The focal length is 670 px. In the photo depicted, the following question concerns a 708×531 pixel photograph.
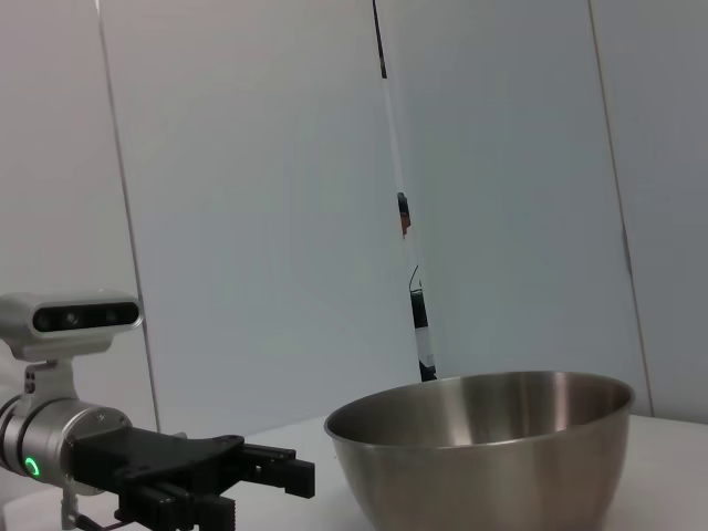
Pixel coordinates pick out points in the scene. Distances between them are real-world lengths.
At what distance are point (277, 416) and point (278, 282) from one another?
0.610ft

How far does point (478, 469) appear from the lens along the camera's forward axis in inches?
15.22

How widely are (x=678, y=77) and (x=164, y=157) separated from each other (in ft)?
1.967

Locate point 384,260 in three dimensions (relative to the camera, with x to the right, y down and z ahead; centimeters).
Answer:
(3.6, -1.0, 103.5)

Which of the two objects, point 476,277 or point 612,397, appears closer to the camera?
point 612,397

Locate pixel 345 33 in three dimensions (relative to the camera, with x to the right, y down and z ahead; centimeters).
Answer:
(-2.4, -35.2, 101.4)

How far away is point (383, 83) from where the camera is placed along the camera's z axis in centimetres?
104.7

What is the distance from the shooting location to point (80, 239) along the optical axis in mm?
810

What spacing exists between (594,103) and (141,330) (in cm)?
59.9

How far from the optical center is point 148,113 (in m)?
0.858

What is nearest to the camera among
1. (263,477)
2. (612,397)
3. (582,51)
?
(263,477)

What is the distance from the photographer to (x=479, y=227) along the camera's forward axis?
3.028ft

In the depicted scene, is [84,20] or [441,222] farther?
[441,222]

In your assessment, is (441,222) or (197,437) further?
(441,222)

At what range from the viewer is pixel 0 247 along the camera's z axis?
767 mm

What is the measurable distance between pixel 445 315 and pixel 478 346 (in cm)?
8.0

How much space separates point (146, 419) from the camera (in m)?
0.842

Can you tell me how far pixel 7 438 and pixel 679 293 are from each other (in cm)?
60.7

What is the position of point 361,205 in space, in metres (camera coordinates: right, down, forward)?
(0.000, -0.094, 1.016)

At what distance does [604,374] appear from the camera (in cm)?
78.4

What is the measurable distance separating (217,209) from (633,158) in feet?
1.694

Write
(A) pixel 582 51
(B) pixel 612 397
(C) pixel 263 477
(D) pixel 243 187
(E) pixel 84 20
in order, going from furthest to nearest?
(D) pixel 243 187 → (E) pixel 84 20 → (A) pixel 582 51 → (B) pixel 612 397 → (C) pixel 263 477

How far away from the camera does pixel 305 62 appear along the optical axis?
97.7 cm
